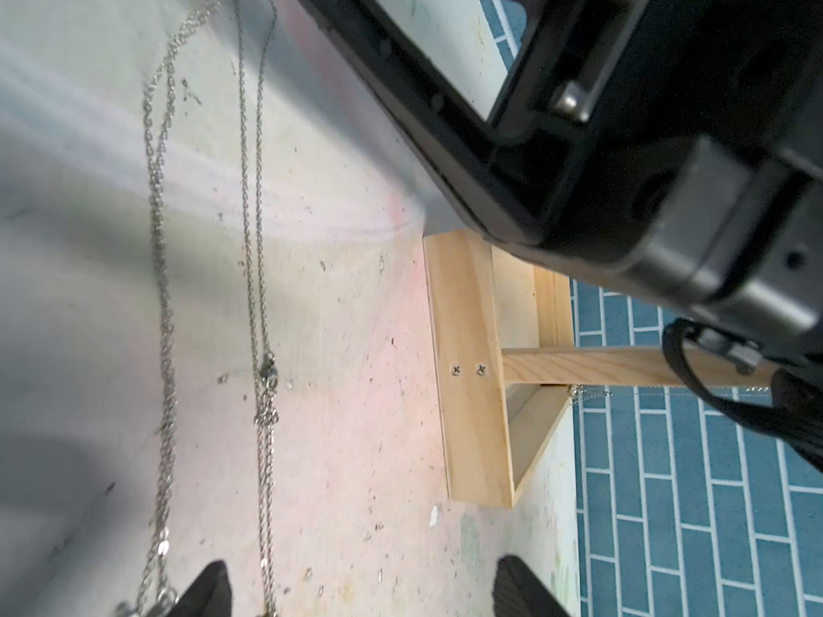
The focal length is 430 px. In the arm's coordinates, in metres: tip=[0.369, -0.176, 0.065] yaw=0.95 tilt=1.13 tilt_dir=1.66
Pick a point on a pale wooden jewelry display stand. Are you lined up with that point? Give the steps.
Pale wooden jewelry display stand: at (473, 372)
Going straight down, the gripper lands at: (205, 526)
Offset right in the picture ≈ 0.156 m
Offset up in the picture ≈ 0.045 m
Picture right, in the arm's axes = (cos(yaw), sin(yaw)) = (cos(0.95), sin(0.95)) = (0.582, 0.813)
Picture up, in the arm's axes = (-sin(yaw), cos(yaw)) = (-0.813, 0.582)
Move = offset right × picture right + offset up × picture up = 0.156 × (0.582, 0.813) + 0.045 × (-0.813, 0.582) = (0.054, 0.153) m
Goal = tip + move = (0.369, -0.176) + (0.054, 0.153) = (0.423, -0.023) m
Distance to move = √(0.054² + 0.153²) = 0.162 m
Lined up (within 0.02 m)? 0.162 ≥ 0.02, so no
